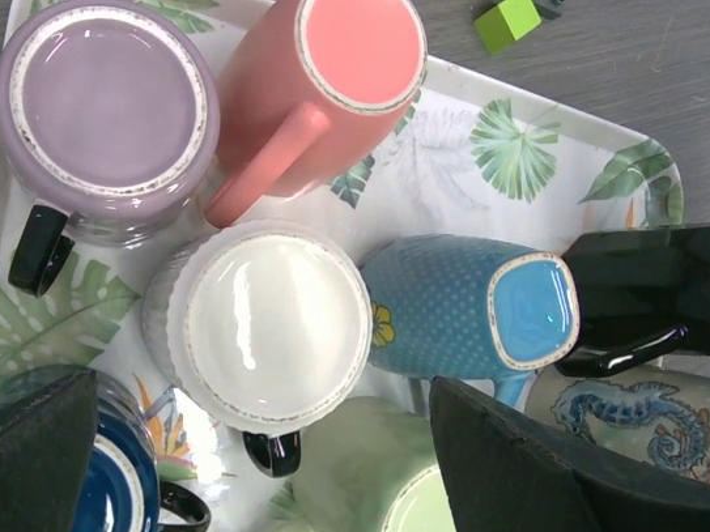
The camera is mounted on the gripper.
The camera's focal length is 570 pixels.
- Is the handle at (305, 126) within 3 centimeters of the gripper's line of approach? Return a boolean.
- true
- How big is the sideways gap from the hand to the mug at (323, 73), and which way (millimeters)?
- right 22 millimeters
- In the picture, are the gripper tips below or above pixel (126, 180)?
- below
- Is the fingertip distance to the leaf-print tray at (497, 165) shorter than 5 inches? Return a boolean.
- false
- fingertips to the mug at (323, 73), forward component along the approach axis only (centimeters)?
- about 12.5 centimeters
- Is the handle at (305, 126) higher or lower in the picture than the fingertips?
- higher
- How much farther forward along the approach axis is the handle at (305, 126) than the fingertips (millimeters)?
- about 117 millimeters
